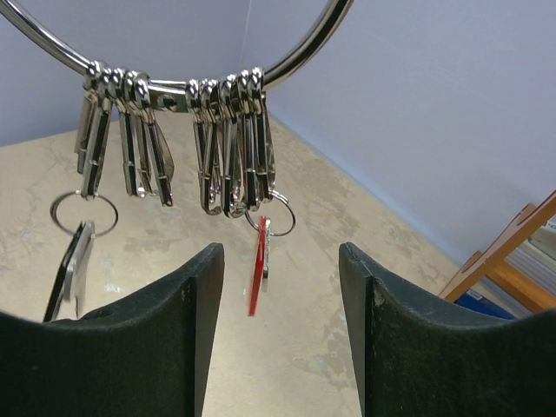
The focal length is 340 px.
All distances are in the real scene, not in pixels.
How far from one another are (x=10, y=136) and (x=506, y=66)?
0.765 metres

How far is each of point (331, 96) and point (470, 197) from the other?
1.047ft

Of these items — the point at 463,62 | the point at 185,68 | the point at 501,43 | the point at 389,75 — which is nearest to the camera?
the point at 501,43

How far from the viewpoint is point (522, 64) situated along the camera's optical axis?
1.458ft

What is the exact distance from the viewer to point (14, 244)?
0.422 meters

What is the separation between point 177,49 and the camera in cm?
67.7

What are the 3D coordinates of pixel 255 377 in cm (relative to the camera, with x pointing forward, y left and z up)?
(38.1, 3.1, -18.4)

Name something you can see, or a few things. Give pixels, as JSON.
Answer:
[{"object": "small silver metal keys", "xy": [228, 156]}, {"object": "thin round silver wire keyring", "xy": [294, 215]}]

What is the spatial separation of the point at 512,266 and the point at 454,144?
0.785 feet

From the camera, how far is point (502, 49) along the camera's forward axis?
453mm

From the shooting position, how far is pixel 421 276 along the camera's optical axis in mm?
541

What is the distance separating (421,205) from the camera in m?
0.622

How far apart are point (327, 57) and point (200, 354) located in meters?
0.651

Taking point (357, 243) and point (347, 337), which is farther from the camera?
point (357, 243)

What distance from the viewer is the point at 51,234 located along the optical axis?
1.458 ft

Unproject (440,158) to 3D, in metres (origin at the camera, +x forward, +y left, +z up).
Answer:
(0.567, -0.261, 0.091)

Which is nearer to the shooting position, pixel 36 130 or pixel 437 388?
pixel 437 388

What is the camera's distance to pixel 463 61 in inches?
19.33
